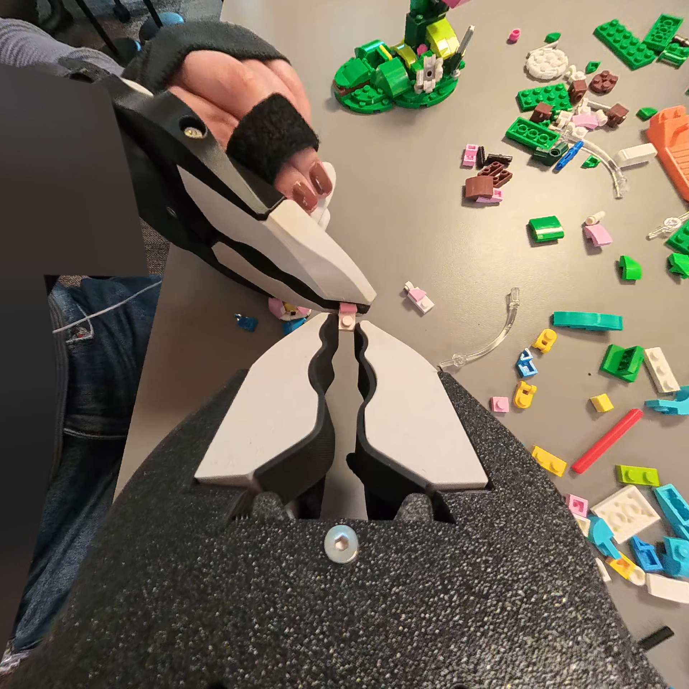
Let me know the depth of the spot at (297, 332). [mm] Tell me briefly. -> About 113 millimeters from the camera.
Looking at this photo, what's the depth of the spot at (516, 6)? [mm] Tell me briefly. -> 244 millimeters, roughly.
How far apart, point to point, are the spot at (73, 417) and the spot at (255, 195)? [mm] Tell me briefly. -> About 268 millimeters.
